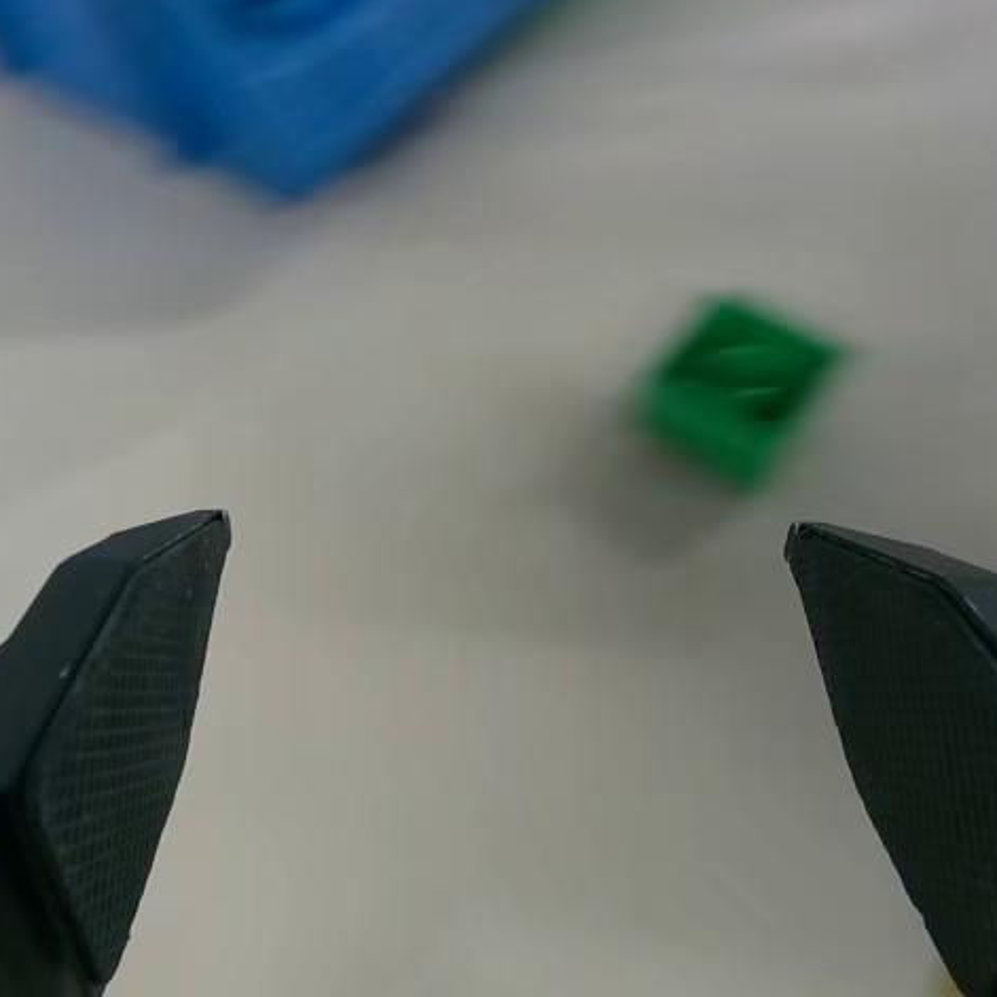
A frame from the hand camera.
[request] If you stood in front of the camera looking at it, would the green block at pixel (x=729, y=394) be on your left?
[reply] Yes
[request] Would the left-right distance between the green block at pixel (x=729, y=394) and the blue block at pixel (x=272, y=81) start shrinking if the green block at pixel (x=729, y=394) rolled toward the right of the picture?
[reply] No
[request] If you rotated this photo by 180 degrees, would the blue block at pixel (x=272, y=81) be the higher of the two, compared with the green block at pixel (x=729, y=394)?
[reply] No
